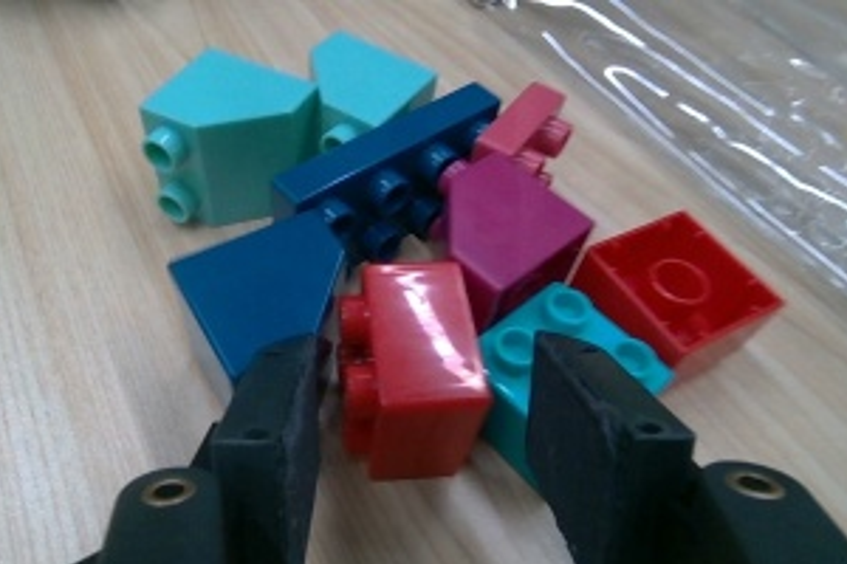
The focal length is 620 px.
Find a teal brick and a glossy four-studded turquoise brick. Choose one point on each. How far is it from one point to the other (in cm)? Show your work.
Teal brick: pixel (374, 83), depth ≈ 15.1 cm
Glossy four-studded turquoise brick: pixel (227, 114), depth ≈ 13.9 cm
Gap across the image ≈ 3.5 cm
Depth gap = 15.1 - 13.9 = 1.2 cm
Distance = √(gap across the image² + depth gap²) = √(3.5² + 1.2²) = 3.7 cm
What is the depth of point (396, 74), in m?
0.153
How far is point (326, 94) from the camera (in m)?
0.147
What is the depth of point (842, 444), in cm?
13.9
